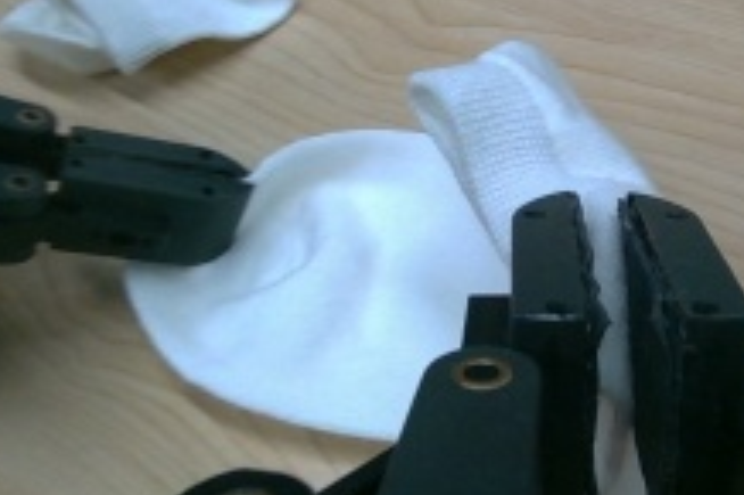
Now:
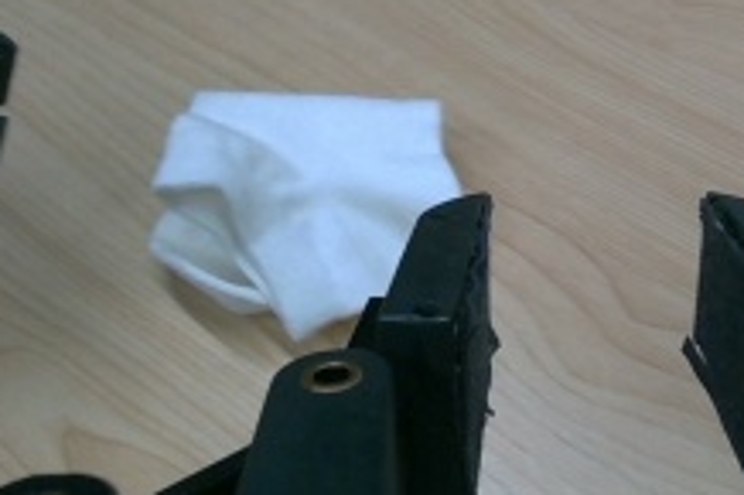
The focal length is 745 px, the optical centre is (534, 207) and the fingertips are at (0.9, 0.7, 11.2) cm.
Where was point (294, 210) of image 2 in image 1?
out of view
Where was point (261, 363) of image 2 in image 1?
[104, 107]
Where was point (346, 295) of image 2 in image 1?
[166, 29]
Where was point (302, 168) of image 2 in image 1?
out of view
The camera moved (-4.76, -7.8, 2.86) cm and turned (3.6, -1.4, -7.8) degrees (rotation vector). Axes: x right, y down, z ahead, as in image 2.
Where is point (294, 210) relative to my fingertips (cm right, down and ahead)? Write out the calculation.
Match in image 1: out of view, so can't triangulate
Depth by eye ≈ 21.3 cm
Right of the camera = (x - centre x) * depth / focal length = (294 - 534) * 21.3 / 745 = -6.9 cm
Down from the camera = (y - centre y) * depth / focal length = (210 - 207) * 21.3 / 745 = 0.1 cm
From the fingertips = (right, down, depth) - fingertips = (-6.9, 0.1, 21.3) - (0.9, 0.7, 11.2) = (-7.8, -0.6, 10.1) cm
If I closed now, would that point be between the fingertips? no
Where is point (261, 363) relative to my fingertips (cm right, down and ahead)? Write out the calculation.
Match in image 1: (104, 107)
Lens distortion: small
Corrected for the turn = (104, 107) rotated by (-3.6, 1.4, 7.8) degrees = (145, 100)
Parallax in y = 100 - 363 = -263 px
Pixels from centre = 100 - 207 = -107 px
Depth = (focal length * move down - pixels from centre * move ahead) / parallax = (745 * (-7.8) - (-107) * 2.86) / (-263) = (-5811 - (-306.02)) / (-263) = -5504.98 / (-263) = 20.9 cm
Right of the camera = (x - centre x) * depth / focal length = (261 - 534) * 20.9 / 745 = -7.7 cm
Down from the camera = (y - centre y) * depth / focal length = (363 - 207) * 20.9 / 745 = 4.4 cm
From the fingertips = (right, down, depth) - fingertips = (-7.7, 4.4, 20.9) - (0.9, 0.7, 11.2) = (-8.6, 3.7, 9.7) cm
If I closed now, would that point be between the fingertips? no
